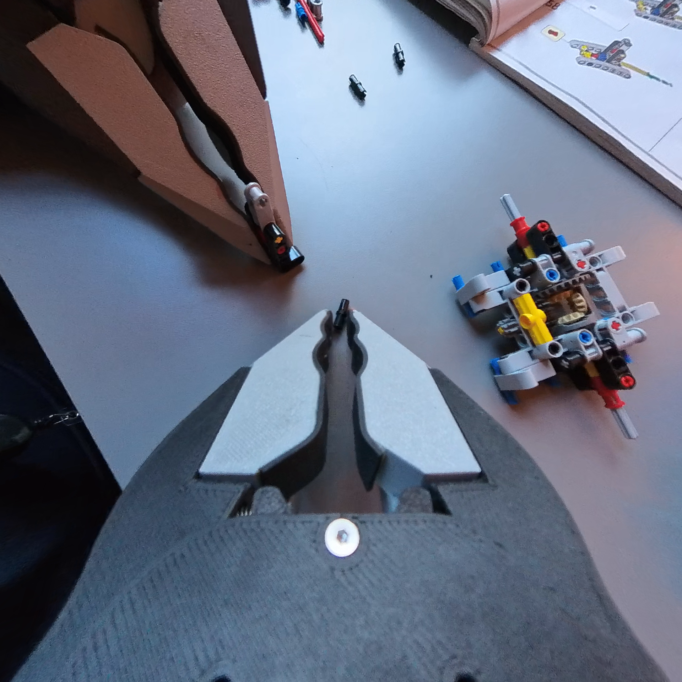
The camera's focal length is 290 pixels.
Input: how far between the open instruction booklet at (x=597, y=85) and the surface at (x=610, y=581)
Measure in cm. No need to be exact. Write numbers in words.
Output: Twenty-nine centimetres
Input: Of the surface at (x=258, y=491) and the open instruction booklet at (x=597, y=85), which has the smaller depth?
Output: The surface at (x=258, y=491)
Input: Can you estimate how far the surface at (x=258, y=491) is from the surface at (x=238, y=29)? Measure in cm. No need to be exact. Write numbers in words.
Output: Sixteen centimetres
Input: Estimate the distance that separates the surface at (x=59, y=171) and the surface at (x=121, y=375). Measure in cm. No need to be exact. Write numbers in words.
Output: Thirteen centimetres
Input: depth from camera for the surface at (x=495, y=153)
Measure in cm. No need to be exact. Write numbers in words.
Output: Eighteen centimetres
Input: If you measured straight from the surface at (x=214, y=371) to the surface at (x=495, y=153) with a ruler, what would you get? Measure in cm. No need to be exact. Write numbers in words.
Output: Twenty-two centimetres
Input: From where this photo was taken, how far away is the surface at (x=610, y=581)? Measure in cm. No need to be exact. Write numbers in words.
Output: Thirteen centimetres
